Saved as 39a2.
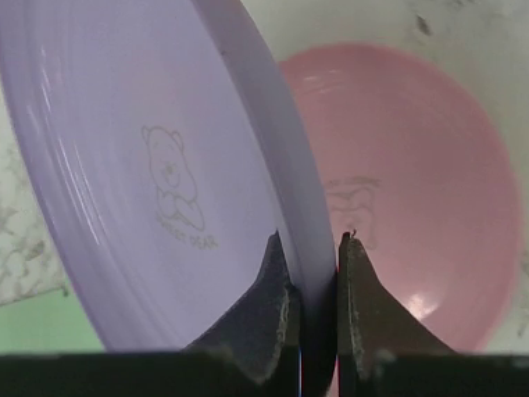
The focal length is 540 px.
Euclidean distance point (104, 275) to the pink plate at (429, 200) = 17.1 centimetres.
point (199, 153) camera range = 18.0 centimetres.
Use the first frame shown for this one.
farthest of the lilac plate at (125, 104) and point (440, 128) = Point (440, 128).
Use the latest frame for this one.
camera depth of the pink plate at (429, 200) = 29.5 centimetres.
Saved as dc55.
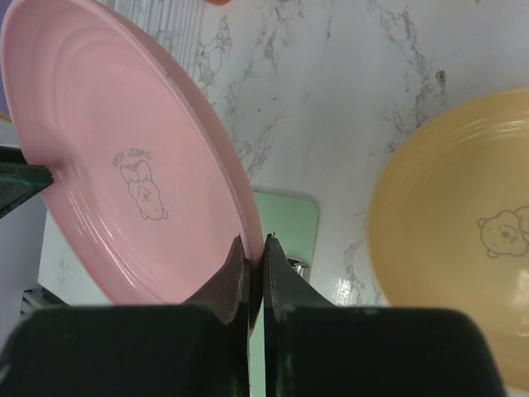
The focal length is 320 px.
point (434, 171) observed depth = 25.5 centimetres.
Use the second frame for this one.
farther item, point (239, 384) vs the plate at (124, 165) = The plate at (124, 165).
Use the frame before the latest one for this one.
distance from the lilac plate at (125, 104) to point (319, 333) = 13.3 centimetres.
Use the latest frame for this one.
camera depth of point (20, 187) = 20.5 centimetres.
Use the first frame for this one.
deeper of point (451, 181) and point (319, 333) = Point (451, 181).
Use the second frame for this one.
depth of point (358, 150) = 30.3 centimetres.
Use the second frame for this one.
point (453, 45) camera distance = 26.2 centimetres.
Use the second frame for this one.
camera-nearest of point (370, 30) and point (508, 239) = Point (508, 239).
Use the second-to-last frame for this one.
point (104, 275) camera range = 25.7 centimetres.
